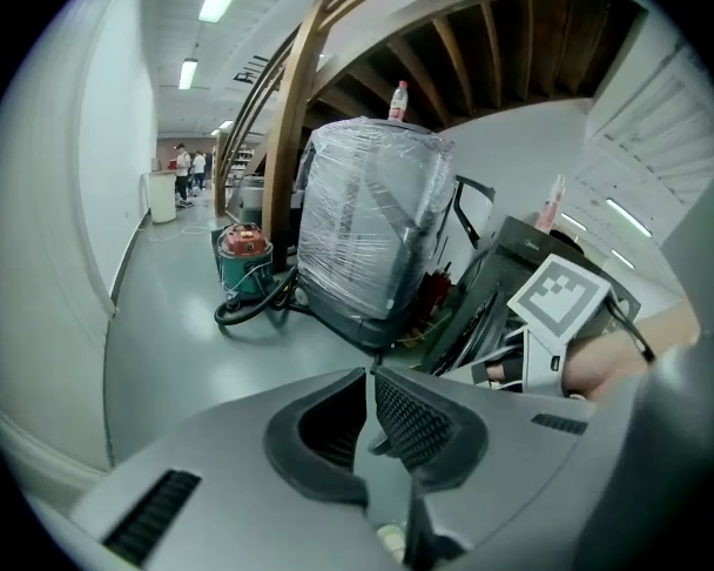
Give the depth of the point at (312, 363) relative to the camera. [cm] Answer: 84.4
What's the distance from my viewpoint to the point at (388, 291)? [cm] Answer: 78.8
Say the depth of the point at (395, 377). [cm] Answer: 9.3
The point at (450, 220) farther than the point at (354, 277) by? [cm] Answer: 40.8
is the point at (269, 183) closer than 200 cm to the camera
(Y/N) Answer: Y
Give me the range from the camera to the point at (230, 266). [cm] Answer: 88.4
